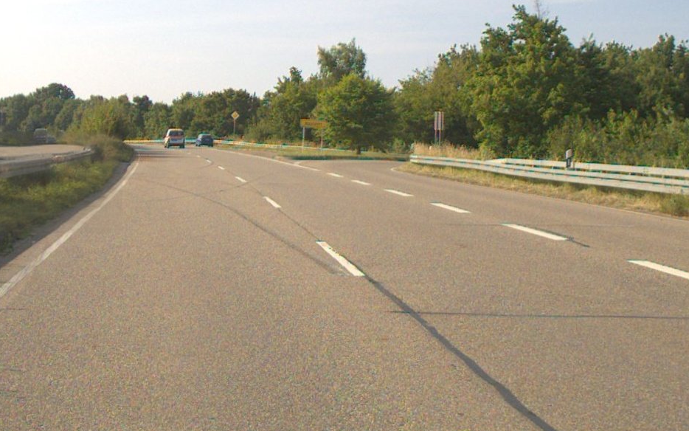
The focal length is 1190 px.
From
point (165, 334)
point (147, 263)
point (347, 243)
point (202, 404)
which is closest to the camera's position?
point (202, 404)

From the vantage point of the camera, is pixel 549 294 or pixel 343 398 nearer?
pixel 343 398

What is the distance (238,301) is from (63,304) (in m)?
1.56

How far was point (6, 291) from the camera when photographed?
1127 centimetres

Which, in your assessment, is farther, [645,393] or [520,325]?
[520,325]

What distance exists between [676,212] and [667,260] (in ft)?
34.3

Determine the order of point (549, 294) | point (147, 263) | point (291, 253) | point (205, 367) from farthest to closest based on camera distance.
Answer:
point (291, 253) → point (147, 263) → point (549, 294) → point (205, 367)

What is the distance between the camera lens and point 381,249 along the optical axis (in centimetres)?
1594

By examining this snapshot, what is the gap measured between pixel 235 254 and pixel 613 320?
577 cm

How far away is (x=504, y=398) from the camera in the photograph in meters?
7.06

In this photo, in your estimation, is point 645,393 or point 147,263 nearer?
point 645,393

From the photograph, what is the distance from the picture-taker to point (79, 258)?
46.1 ft

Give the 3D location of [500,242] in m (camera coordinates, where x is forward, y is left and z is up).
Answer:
(17.10, -2.18, -0.35)

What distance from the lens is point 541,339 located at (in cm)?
926

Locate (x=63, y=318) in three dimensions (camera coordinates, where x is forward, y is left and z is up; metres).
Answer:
(9.63, 2.29, -0.81)

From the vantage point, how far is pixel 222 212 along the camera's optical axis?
22605mm

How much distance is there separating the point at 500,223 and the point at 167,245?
6710 mm

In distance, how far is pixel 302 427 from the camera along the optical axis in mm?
6357

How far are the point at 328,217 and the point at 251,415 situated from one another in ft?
49.2

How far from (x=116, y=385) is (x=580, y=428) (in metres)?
2.70

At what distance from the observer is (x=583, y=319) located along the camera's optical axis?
10304 mm

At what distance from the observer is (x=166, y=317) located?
987 centimetres

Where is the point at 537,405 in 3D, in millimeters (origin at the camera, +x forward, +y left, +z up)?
(6938, -1079, -1016)
